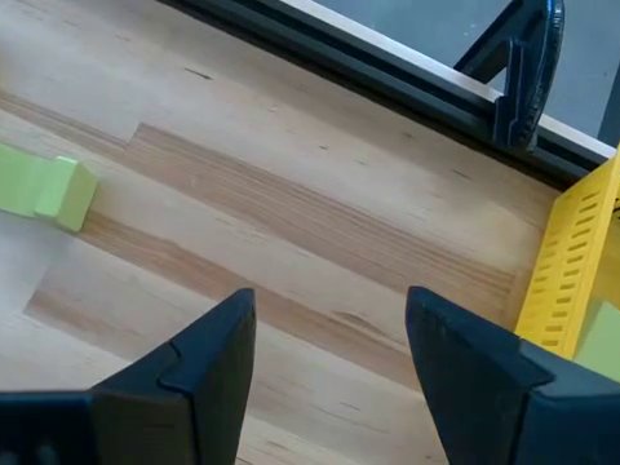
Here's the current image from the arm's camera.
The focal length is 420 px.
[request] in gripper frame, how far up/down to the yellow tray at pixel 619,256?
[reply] The up/down offset of the yellow tray at pixel 619,256 from the tool axis, in the end effector's frame, is 4.3 cm down.
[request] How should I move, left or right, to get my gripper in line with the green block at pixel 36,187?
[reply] It's left for the green block at pixel 36,187.
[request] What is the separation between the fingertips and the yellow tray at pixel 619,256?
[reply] The fingertips are 22.6 cm from the yellow tray at pixel 619,256.
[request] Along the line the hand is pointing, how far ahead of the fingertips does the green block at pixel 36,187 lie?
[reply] The green block at pixel 36,187 is 10.4 cm ahead.
